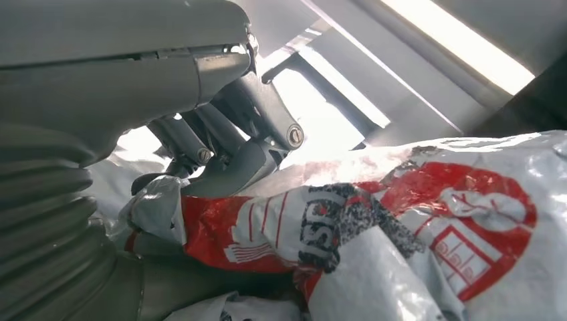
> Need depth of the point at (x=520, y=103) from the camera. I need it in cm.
About 35.3cm.
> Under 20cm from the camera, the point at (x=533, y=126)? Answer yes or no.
no
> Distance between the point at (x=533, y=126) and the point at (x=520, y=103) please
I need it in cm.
Just about 3.2cm.
